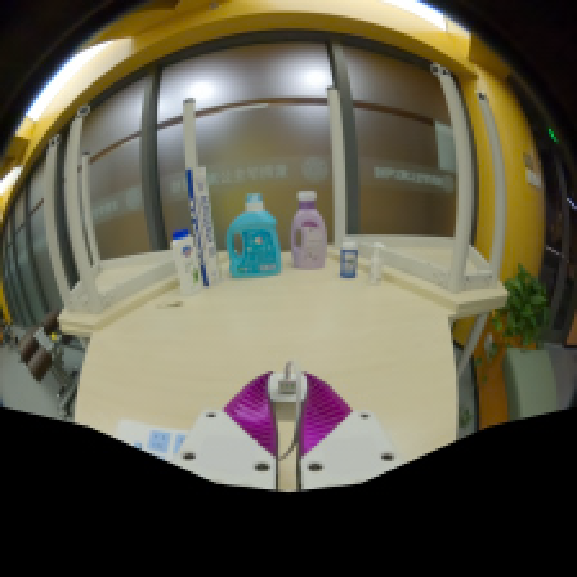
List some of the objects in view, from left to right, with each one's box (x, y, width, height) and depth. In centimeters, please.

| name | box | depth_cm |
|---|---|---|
| small white bottle | [170, 229, 33, 67] | 61.6 |
| blue and white box | [185, 167, 37, 119] | 57.7 |
| blue detergent bottle | [227, 193, 54, 85] | 73.2 |
| purple detergent bottle | [291, 191, 36, 79] | 73.9 |
| small white bottle | [368, 242, 16, 44] | 63.0 |

